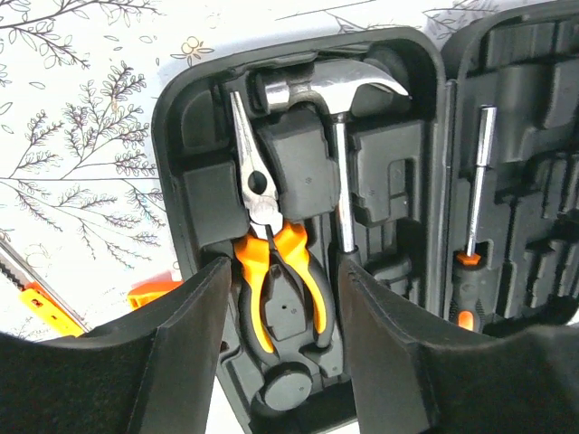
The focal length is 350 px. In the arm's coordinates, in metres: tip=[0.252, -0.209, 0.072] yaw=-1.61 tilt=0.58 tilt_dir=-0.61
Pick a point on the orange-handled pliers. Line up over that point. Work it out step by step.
Orange-handled pliers: pixel (288, 235)
Going straight down, the gripper lands at: (259, 230)
Error right in the image: about 0.015 m
Error up in the image: about -0.004 m
Image right, in the arm's axes = (cos(yaw), sin(yaw)) = (cos(-1.61), sin(-1.61)) = (-0.039, -0.999)
Image up, in the arm's axes = (-sin(yaw), cos(yaw)) = (0.999, -0.039)
Move = error right * image right + error up * image up = 0.015 * (-0.039, -0.999) + (-0.004) * (0.999, -0.039) = (-0.005, -0.015) m
New position = tip + move = (0.252, -0.209) + (-0.005, -0.015) = (0.247, -0.224) m
Length of the move = sqrt((-0.005)^2 + (-0.015)^2) = 0.016 m
Already lined up (within 0.02 m)? 0.016 < 0.02, so yes
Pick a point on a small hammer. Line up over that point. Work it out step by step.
Small hammer: pixel (330, 85)
Going straight down, the gripper lands at: (259, 230)
Error right in the image: about 0.036 m
Error up in the image: about 0.070 m
Image right, in the arm's axes = (cos(yaw), sin(yaw)) = (cos(-1.61), sin(-1.61)) = (-0.039, -0.999)
Image up, in the arm's axes = (-sin(yaw), cos(yaw)) = (0.999, -0.039)
Move = error right * image right + error up * image up = 0.036 * (-0.039, -0.999) + 0.070 * (0.999, -0.039) = (0.069, -0.039) m
New position = tip + move = (0.252, -0.209) + (0.069, -0.039) = (0.321, -0.248) m
Length of the move = sqrt(0.069^2 + (-0.039)^2) = 0.079 m
Already lined up (within 0.02 m)? 0.079 >= 0.02, so no
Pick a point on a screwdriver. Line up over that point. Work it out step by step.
Screwdriver: pixel (469, 262)
Going straight down, the gripper lands at: (259, 230)
Error right in the image: about 0.142 m
Error up in the image: about -0.041 m
Image right, in the arm's axes = (cos(yaw), sin(yaw)) = (cos(-1.61), sin(-1.61)) = (-0.039, -0.999)
Image up, in the arm's axes = (-sin(yaw), cos(yaw)) = (0.999, -0.039)
Move = error right * image right + error up * image up = 0.142 * (-0.039, -0.999) + (-0.041) * (0.999, -0.039) = (-0.046, -0.140) m
New position = tip + move = (0.252, -0.209) + (-0.046, -0.140) = (0.206, -0.349) m
Length of the move = sqrt((-0.046)^2 + (-0.140)^2) = 0.147 m
Already lined up (within 0.02 m)? 0.147 >= 0.02, so no
